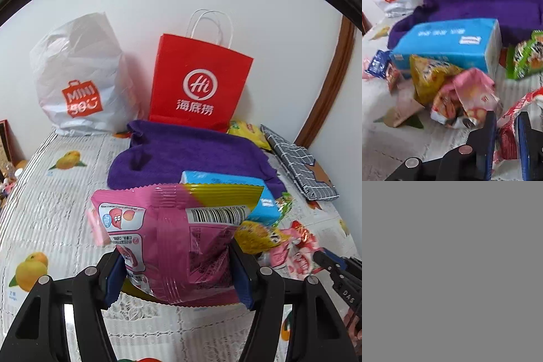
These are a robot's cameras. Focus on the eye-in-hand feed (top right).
Question: Between the yellow packet seen at [430, 75] and the purple towel seen at [498, 10], what's closest to the camera?
Options: the yellow packet | the purple towel
Answer: the yellow packet

Question: What's the distance from my viewpoint to the surface at [467, 13]?
Options: 26.9 inches | 8.7 inches | 47.5 inches | 15.3 inches
Answer: 15.3 inches

Question: Distance, the yellow packet seen at [430, 75] to the pink crumpled packet seen at [467, 98]?
Options: 0.6 inches | 1.7 inches | 1.0 inches | 0.4 inches
Answer: 1.7 inches

